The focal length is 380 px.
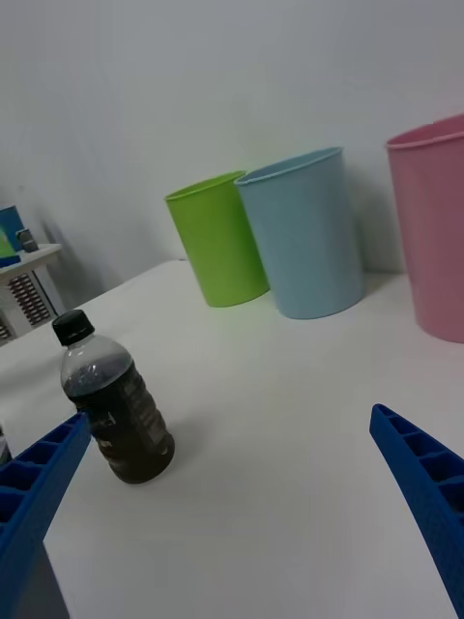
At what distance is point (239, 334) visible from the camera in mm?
611

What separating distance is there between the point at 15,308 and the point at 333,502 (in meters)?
1.716

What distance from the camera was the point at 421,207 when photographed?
38.1cm

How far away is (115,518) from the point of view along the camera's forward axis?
35.1 centimetres

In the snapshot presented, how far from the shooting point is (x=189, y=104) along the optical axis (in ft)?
2.640

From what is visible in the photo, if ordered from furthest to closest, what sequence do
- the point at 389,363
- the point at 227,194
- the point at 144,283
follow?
the point at 144,283, the point at 227,194, the point at 389,363

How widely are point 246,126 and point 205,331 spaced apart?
1.304 ft

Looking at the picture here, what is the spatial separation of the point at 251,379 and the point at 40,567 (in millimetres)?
286

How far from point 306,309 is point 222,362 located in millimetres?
149

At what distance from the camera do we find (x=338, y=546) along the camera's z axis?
265 mm

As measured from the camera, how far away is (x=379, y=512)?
0.915ft

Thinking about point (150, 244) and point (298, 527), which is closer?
point (298, 527)

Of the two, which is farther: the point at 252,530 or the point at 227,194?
the point at 227,194

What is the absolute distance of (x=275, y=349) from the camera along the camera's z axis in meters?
0.534

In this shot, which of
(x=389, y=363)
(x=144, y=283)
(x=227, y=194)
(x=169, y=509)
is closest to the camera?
(x=169, y=509)

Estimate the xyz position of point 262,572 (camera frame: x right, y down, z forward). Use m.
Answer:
(0.024, 0.184, 0.267)

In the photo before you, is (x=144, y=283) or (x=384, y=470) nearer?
(x=384, y=470)

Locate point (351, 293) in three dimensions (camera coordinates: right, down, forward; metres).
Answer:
(0.184, -0.028, 0.569)

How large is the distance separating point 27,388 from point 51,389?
0.072m

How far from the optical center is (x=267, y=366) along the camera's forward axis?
0.503m

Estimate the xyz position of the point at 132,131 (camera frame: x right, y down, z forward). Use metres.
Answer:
(-0.256, -0.488, 1.016)

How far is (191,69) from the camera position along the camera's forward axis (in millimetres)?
749

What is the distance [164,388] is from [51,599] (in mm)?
269
